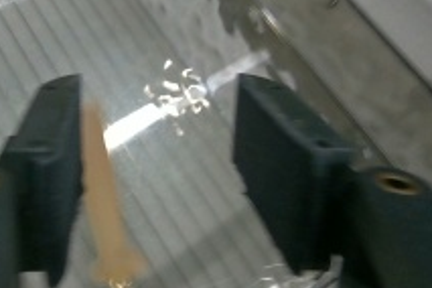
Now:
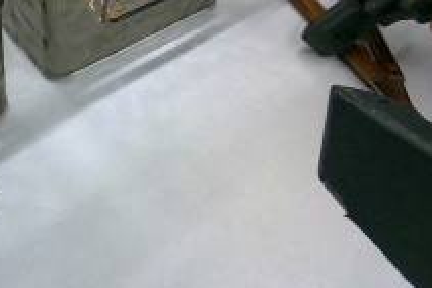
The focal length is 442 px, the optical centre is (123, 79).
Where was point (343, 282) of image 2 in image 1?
out of view
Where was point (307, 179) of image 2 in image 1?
out of view
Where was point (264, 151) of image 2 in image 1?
out of view
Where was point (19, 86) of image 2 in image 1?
out of view
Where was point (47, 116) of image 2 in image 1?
out of view
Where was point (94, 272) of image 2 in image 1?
out of view
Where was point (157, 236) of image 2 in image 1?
out of view
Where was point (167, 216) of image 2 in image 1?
out of view
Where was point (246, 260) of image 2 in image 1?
out of view
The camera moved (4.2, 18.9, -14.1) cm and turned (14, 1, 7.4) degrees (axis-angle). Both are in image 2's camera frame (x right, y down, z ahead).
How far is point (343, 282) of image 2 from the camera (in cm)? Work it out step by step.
Same point in image 1: out of view, so can't triangulate
Estimated depth ≈ 20.4 cm
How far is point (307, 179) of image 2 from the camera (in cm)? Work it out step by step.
Same point in image 1: out of view, so can't triangulate
Estimated depth ≈ 23.9 cm
